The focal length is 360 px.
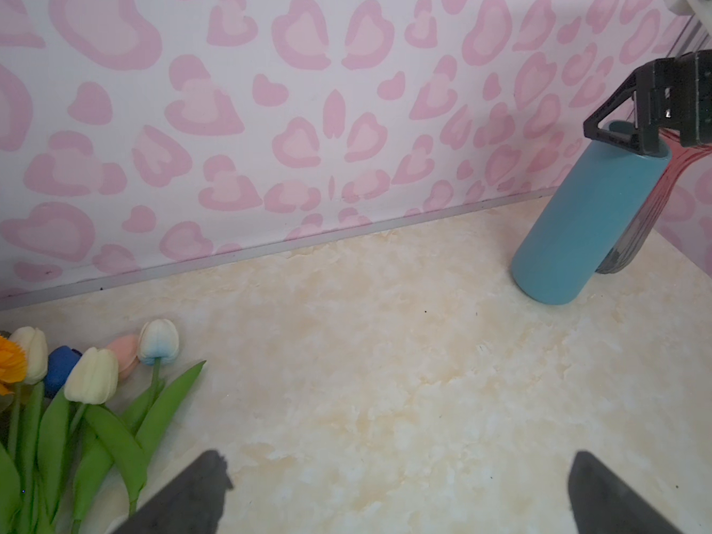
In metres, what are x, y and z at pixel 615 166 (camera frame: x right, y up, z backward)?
(0.266, 0.097, -0.340)

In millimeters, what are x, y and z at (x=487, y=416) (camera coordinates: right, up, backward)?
(142, -150, -371)

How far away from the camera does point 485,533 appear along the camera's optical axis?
1.001 ft

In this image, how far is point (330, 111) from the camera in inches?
16.77

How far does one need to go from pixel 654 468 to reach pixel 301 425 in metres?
0.371

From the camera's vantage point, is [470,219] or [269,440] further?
[470,219]

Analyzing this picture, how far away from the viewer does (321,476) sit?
32.8cm

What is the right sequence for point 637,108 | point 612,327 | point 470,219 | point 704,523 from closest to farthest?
1. point 637,108
2. point 704,523
3. point 612,327
4. point 470,219

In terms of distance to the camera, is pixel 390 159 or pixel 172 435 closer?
pixel 172 435

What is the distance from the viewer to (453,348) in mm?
421

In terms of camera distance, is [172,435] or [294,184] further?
[294,184]

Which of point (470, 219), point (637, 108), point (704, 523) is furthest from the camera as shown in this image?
point (470, 219)

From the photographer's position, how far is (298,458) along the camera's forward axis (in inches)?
13.23

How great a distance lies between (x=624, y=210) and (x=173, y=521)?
0.445m

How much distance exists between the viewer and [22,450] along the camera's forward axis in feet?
0.984

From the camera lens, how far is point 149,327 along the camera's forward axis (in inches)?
14.64

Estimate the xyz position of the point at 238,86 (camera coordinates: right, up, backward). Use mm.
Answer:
(-116, 171, -376)

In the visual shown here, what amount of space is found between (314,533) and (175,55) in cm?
40.6

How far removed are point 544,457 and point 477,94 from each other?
0.427m

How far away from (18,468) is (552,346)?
0.522 meters

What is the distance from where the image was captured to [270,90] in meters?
0.388

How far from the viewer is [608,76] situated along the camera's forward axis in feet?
1.783

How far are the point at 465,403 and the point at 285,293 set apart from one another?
0.795 ft
